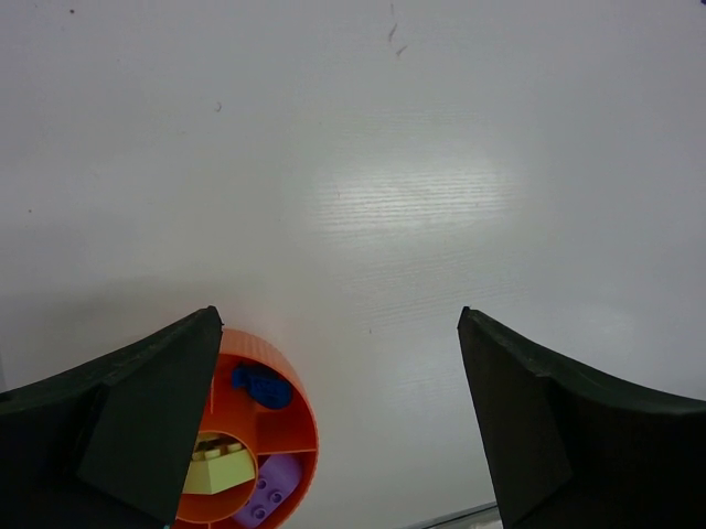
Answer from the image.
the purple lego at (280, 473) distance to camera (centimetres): 30.9
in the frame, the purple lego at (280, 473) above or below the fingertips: below
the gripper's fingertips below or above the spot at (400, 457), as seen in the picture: above
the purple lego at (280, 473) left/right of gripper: left
